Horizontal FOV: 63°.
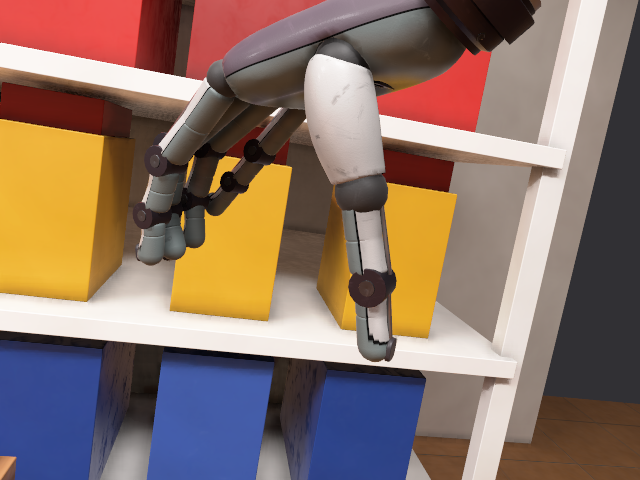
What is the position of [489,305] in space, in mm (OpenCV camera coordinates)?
(850, 329, 2634)

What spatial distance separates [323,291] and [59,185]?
591mm

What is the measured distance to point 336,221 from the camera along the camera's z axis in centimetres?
117.3

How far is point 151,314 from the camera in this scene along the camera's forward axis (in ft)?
3.000

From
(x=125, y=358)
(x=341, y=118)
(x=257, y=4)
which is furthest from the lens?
(x=125, y=358)

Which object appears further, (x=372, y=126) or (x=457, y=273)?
(x=457, y=273)

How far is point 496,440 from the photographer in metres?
1.037

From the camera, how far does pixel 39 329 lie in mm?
837

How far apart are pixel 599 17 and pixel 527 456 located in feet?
7.784

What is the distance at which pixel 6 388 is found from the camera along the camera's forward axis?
89.3cm

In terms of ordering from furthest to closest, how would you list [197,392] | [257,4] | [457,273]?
[457,273] → [197,392] → [257,4]

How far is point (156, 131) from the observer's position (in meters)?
2.099

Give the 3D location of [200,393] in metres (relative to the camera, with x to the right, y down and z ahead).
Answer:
(-0.217, 0.278, 0.951)

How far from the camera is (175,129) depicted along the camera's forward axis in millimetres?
254

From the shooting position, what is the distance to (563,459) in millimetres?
2707

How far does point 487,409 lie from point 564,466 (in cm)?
201.4

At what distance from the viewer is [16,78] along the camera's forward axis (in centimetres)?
96.2

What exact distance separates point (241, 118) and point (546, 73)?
100.74 inches

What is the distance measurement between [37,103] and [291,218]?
4.689ft

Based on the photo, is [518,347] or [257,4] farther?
[518,347]

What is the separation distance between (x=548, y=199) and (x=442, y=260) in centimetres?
22.2

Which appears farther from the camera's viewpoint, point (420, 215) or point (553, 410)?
point (553, 410)

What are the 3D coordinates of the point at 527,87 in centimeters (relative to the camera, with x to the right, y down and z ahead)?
(97.6, -71.7, 246.9)
